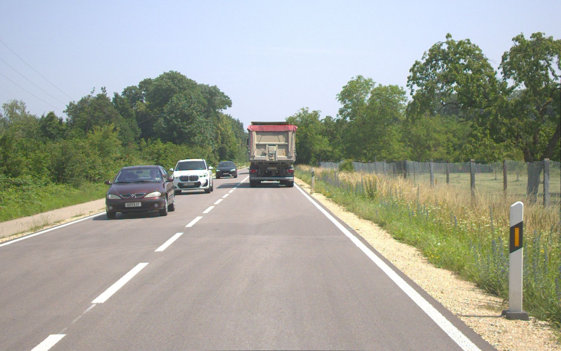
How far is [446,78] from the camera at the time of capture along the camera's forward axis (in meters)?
46.1

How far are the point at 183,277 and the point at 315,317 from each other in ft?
11.0

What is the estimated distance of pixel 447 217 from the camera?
22601mm

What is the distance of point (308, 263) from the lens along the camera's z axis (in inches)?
573

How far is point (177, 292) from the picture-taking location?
37.7 feet

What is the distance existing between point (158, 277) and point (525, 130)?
31.8 meters

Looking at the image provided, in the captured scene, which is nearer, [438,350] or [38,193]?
[438,350]

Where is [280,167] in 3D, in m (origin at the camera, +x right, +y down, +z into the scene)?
(0.08, -0.25, 54.05)

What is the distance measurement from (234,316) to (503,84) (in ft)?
115

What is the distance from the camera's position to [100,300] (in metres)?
11.0

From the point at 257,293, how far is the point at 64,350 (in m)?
3.71

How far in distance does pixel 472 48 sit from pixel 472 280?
3322 cm

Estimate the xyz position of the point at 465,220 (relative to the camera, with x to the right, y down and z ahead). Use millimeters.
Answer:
(3649, 948, 19584)

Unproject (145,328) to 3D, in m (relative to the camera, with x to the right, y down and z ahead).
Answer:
(-1.20, 1.40, 9.03)

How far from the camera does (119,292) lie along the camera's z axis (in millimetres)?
11450

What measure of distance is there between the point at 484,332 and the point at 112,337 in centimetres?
332

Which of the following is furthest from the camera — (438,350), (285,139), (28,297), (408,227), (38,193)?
(285,139)

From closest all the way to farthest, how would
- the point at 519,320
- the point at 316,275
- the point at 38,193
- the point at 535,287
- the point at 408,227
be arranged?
the point at 519,320, the point at 535,287, the point at 316,275, the point at 408,227, the point at 38,193

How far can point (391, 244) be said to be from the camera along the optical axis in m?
18.6

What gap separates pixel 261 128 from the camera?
176ft

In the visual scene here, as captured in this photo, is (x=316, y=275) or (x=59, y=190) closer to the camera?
(x=316, y=275)

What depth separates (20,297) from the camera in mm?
11376

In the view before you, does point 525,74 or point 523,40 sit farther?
point 525,74
